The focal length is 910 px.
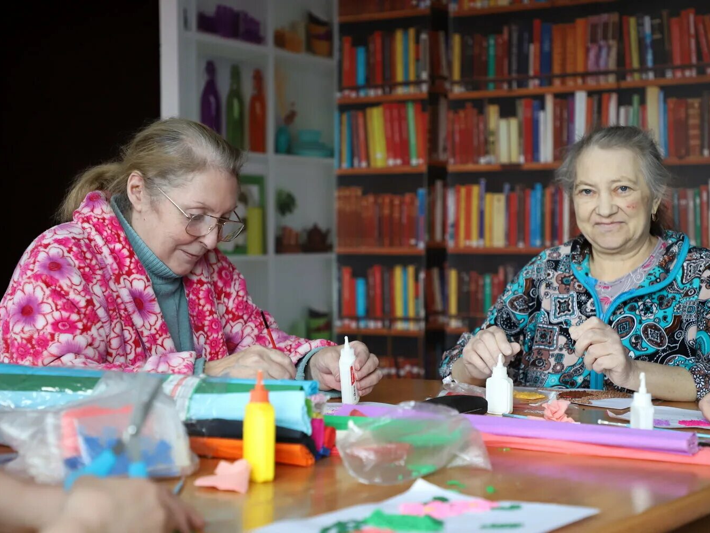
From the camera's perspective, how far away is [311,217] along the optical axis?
5.19 metres

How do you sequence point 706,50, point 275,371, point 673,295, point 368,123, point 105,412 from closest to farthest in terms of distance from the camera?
point 105,412
point 275,371
point 673,295
point 706,50
point 368,123

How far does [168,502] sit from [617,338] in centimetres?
118

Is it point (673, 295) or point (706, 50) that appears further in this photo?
point (706, 50)

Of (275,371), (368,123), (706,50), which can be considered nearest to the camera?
(275,371)

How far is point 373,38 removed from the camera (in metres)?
4.87

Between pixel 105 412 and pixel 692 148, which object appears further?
pixel 692 148

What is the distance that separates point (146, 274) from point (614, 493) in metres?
1.27

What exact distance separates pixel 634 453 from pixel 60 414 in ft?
2.80

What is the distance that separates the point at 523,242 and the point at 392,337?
88cm

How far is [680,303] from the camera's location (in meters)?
2.28

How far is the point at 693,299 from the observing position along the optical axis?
7.41ft

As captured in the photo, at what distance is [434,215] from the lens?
4829mm

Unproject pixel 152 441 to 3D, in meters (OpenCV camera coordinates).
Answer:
(-0.27, 0.23, 1.22)

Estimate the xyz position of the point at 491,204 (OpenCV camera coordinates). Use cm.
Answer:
(70, -31, 463)

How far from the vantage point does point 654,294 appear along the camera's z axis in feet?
7.60

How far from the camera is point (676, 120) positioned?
166 inches

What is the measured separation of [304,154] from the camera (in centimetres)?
509

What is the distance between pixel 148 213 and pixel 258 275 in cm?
261

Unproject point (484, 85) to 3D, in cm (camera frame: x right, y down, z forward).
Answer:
(66, -92, 462)

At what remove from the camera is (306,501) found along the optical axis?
3.79ft

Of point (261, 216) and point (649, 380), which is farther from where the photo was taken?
point (261, 216)

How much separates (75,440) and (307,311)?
3989 millimetres
